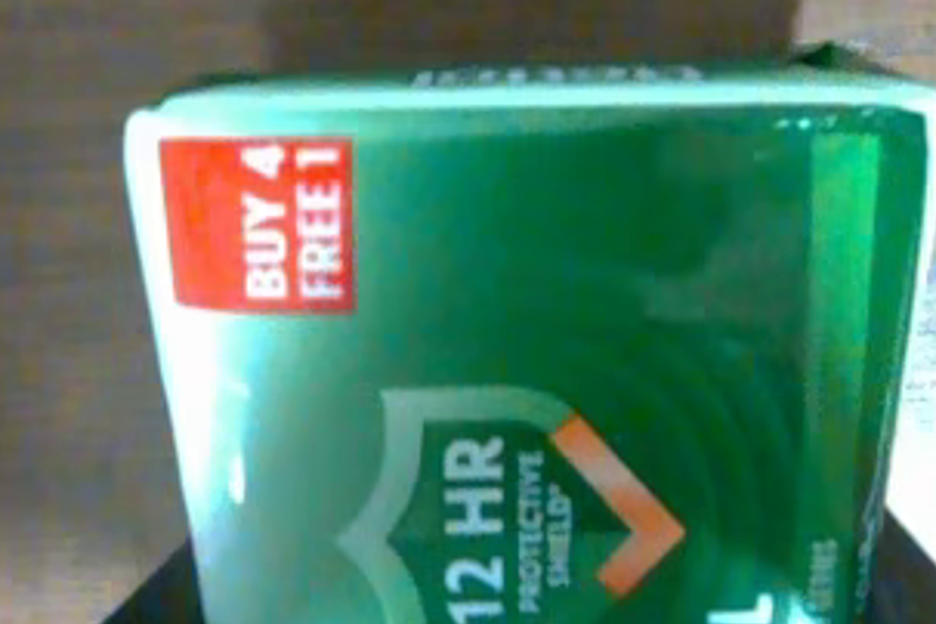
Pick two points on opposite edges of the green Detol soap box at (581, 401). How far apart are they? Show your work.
True span ≈ 4.9 cm
Opposite edges: (171, 401), (894, 401)
Apparent span = 894 - 171 = 723 px
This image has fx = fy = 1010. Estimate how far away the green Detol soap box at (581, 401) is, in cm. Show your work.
Distance from the camera = focal length · true span / apparent span = 1010 · 4.9 / 723 = 6.8 cm
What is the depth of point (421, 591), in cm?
7.0
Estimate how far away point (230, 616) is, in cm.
7.1
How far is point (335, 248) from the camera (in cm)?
6.4
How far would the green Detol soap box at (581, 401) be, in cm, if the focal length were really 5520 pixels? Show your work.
Distance from the camera = focal length · true span / apparent span = 5520 · 4.9 / 723 = 37.4 cm
